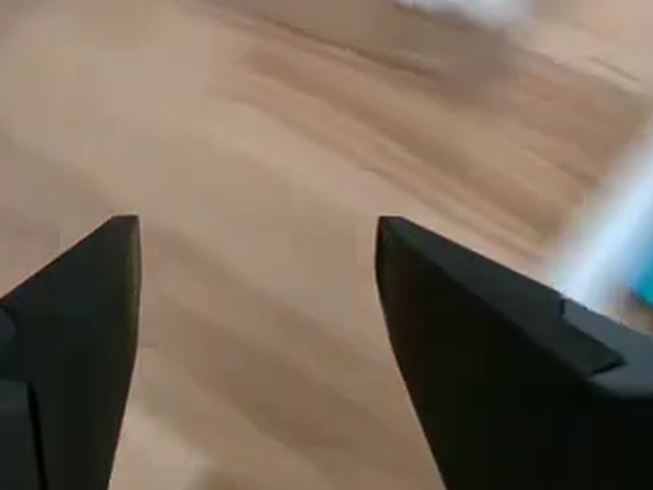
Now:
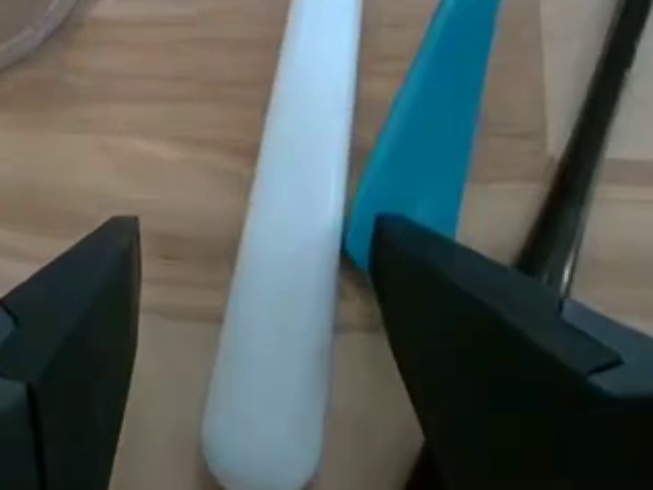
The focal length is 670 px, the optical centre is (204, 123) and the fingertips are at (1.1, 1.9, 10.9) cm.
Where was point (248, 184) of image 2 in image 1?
[580, 198]
